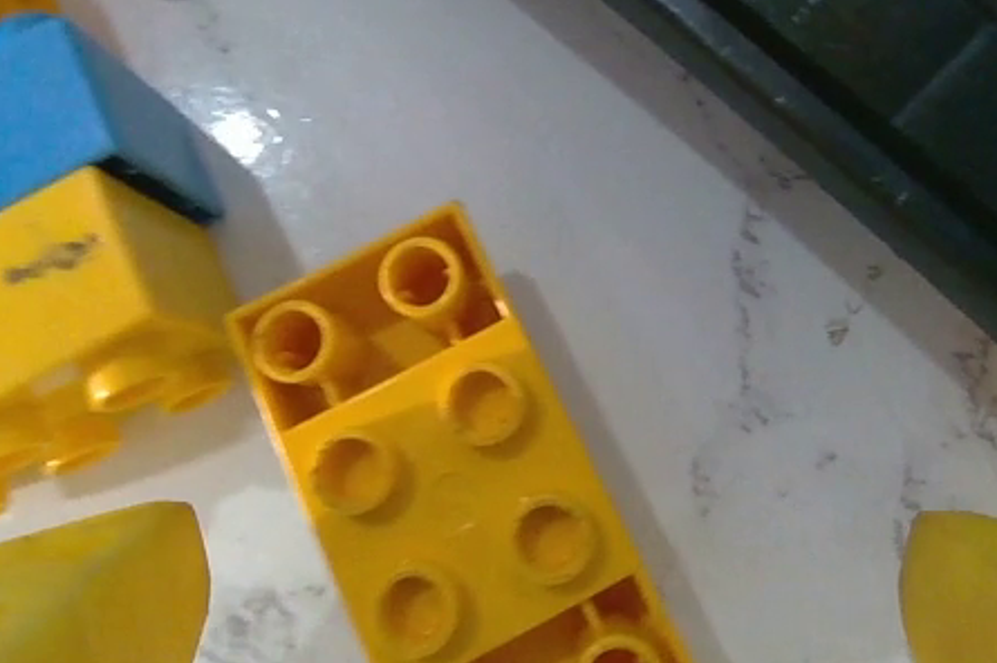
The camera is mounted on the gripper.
> Consider the yellow lego at pixel (500, 599). Is the outer black bin at pixel (899, 43) to its right or its left in the image?
right
> To get the outer black bin at pixel (899, 43) to the yellow lego at pixel (500, 599), which way does it have to go in the frame: down or up?
down
